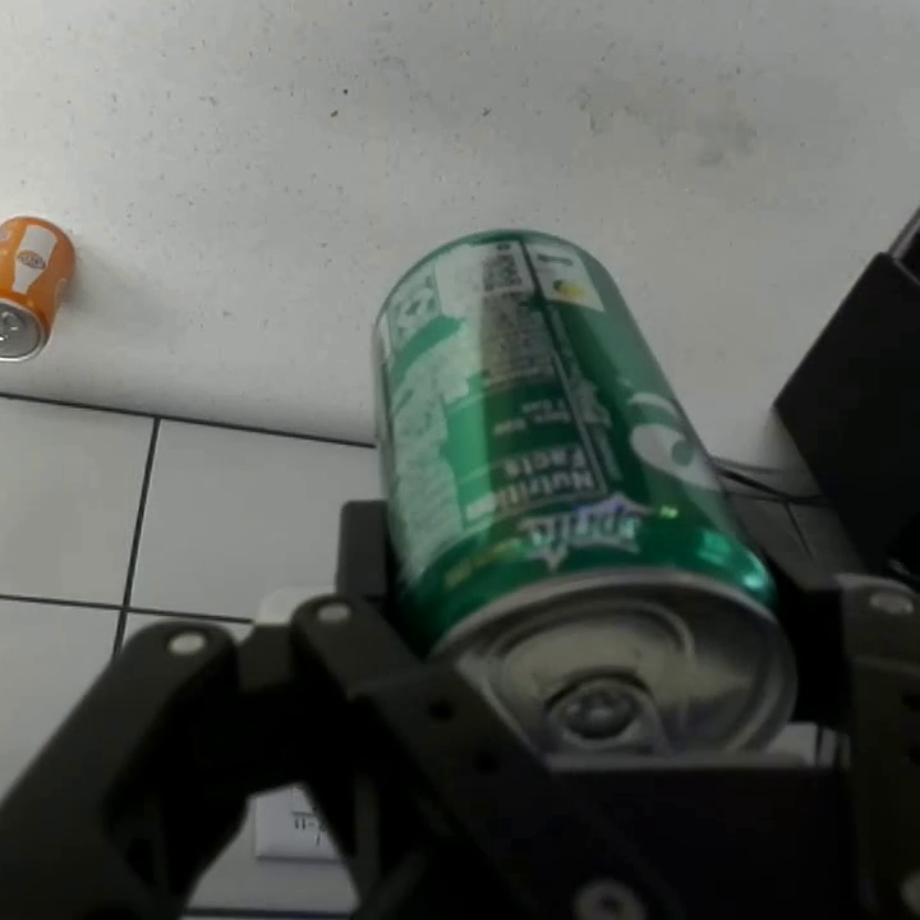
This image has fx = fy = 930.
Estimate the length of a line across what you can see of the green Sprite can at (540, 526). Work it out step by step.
Real span ~ 5.3 cm
Edge pixels: (399, 600), (700, 445)
Apparent span = sqrt((700 - 399)**2 + (600 - 445)**2) = 339 px
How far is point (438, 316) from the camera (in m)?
0.174
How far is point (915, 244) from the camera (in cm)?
70.0
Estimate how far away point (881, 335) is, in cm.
71.0
